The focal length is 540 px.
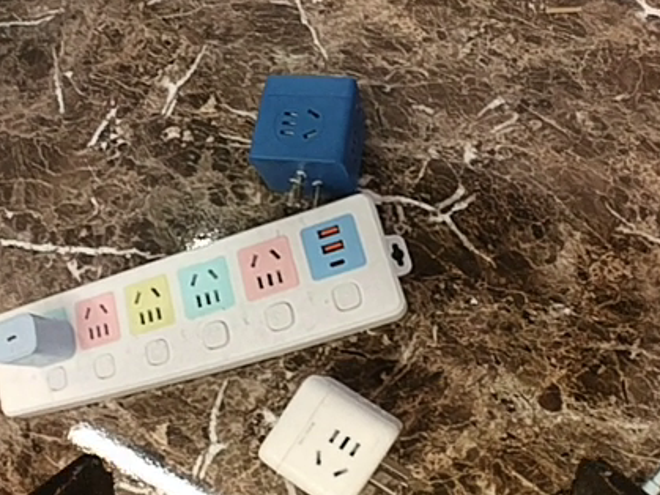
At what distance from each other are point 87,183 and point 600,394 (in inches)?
15.97

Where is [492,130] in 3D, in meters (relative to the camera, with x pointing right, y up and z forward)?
(0.112, 0.081, 0.357)

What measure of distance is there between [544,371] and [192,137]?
299 millimetres

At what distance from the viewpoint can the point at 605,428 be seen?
0.963 feet

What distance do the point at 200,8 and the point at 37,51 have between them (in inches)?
7.28

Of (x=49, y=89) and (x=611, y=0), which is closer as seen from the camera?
(x=611, y=0)

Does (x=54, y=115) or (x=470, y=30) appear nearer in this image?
(x=470, y=30)

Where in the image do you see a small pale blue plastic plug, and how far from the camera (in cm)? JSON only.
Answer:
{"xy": [30, 339], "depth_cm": 29.9}

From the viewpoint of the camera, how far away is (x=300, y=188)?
34.1cm

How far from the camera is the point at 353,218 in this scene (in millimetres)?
326

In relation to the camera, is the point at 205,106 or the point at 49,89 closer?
the point at 205,106

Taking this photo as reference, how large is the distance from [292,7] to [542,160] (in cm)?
23.5

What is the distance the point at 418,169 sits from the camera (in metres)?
0.36

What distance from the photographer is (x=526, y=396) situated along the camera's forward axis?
30.9cm

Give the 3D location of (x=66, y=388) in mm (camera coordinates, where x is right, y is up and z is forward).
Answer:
(-179, -97, 332)

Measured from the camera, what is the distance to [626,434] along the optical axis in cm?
28.9

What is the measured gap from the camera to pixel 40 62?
45.8 centimetres

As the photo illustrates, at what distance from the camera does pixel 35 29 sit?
473 mm
